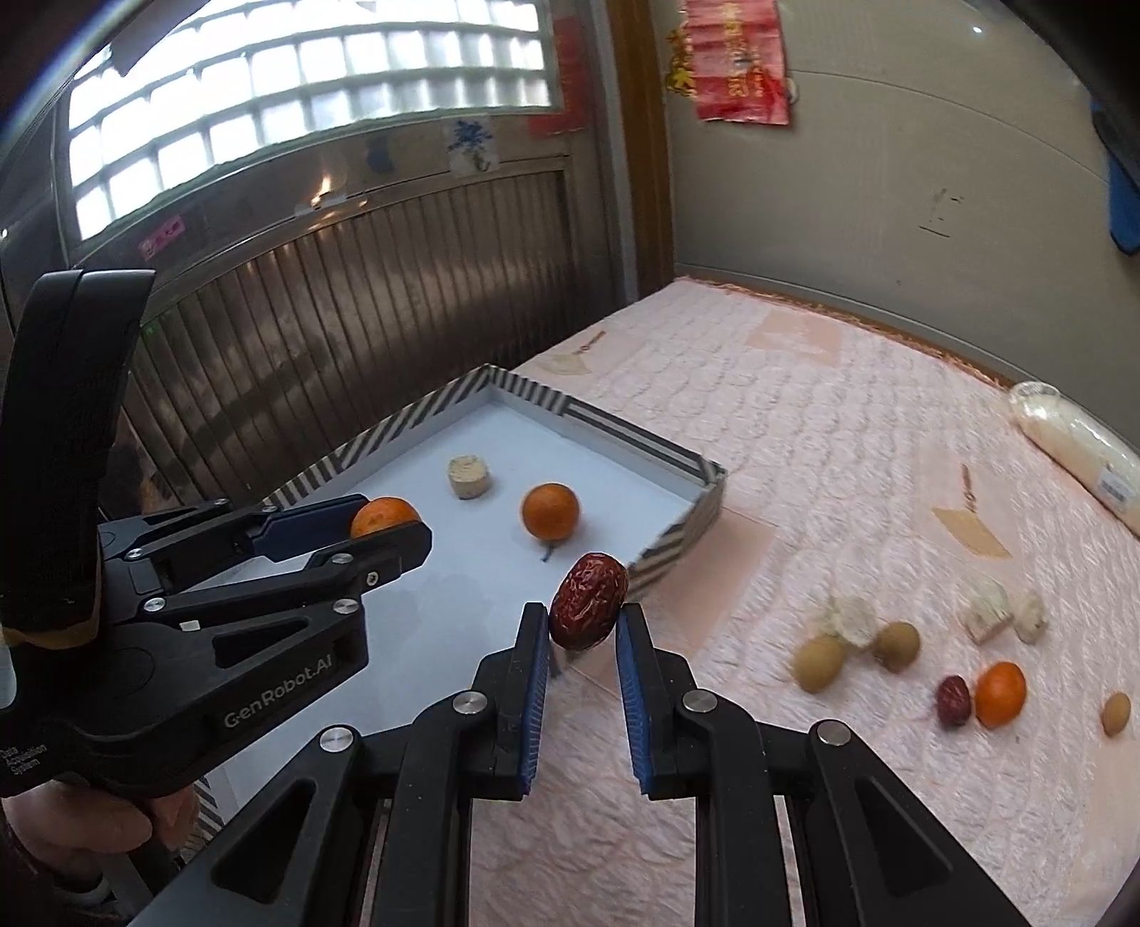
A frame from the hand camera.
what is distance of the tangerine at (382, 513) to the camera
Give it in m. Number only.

0.164

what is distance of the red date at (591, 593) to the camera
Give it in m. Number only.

0.116

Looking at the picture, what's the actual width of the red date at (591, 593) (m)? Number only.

0.018

